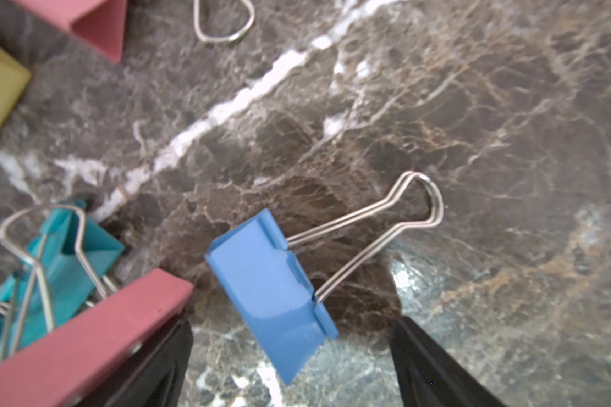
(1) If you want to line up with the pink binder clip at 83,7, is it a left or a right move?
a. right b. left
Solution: b
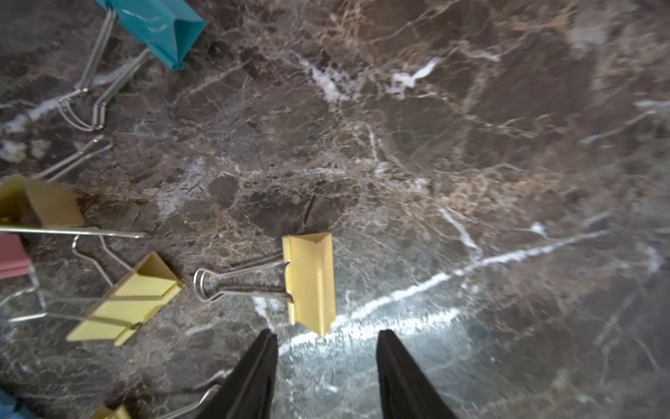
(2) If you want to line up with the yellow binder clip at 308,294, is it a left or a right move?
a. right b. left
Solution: b
